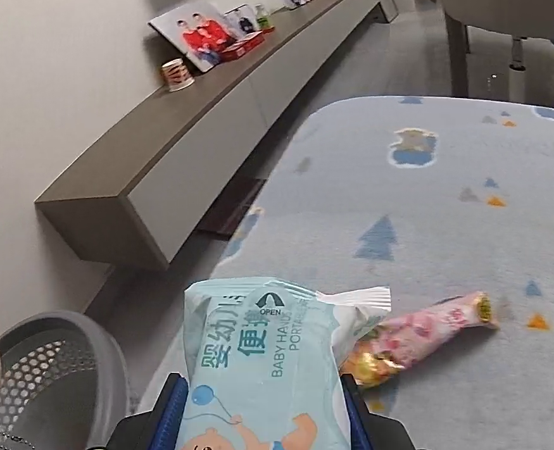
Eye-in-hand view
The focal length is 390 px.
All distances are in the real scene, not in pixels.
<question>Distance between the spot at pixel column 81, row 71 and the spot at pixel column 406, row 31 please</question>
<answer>90.5 inches</answer>
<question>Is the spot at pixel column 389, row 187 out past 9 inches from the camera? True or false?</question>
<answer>True</answer>
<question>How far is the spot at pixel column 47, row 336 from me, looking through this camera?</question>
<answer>14.1 inches</answer>
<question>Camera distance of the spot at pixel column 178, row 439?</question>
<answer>3.2 inches</answer>
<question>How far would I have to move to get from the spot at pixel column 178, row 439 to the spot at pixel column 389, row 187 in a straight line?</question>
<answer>13.4 inches</answer>
